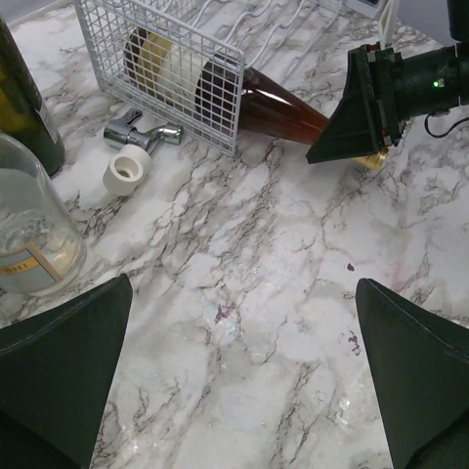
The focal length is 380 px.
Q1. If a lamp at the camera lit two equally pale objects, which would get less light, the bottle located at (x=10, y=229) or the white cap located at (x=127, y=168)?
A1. the white cap

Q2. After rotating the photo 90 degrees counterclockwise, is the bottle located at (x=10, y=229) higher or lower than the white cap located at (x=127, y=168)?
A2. lower

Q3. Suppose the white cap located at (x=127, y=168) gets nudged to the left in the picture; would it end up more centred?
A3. no

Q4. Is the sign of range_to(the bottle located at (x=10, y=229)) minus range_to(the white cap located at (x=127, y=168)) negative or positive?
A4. negative

